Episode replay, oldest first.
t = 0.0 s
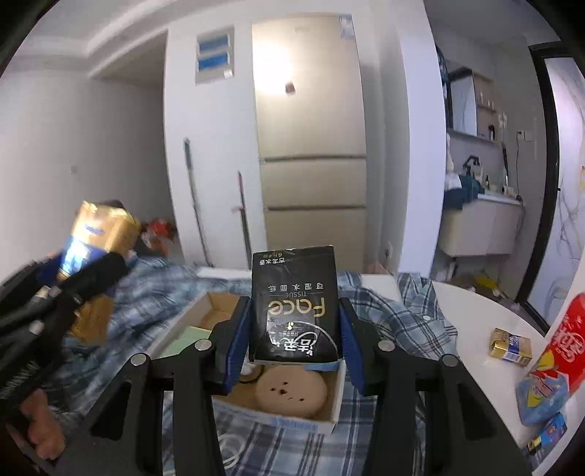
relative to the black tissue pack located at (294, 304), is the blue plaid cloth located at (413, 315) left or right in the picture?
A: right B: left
A
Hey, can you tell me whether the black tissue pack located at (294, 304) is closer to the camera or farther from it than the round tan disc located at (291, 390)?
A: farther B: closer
B
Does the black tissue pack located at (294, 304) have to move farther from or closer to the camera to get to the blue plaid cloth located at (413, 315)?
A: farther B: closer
A
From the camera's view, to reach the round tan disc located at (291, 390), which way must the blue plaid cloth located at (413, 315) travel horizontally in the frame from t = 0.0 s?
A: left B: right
A
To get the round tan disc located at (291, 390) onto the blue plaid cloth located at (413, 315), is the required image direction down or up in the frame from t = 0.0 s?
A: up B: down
A
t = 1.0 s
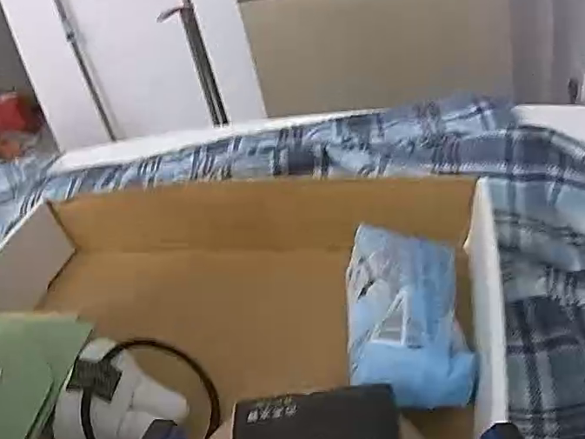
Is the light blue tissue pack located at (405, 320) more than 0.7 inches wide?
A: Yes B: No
A
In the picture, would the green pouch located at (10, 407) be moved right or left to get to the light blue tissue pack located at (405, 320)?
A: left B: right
B
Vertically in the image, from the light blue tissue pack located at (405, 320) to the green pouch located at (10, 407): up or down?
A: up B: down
B
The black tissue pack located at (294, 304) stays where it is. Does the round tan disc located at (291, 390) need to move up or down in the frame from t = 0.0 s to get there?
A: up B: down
A
